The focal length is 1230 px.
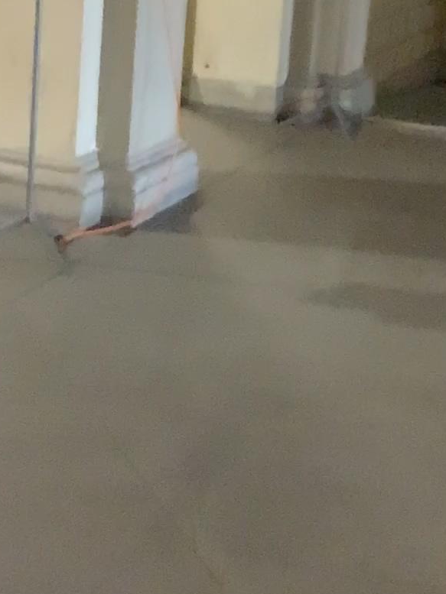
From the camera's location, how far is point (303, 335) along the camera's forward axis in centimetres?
423

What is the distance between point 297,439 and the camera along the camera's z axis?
349 cm

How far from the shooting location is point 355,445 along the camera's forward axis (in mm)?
3479

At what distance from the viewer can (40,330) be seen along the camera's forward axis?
13.5 feet

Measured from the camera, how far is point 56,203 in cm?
505

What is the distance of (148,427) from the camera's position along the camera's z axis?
11.5ft

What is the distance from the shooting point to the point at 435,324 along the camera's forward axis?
14.5 ft
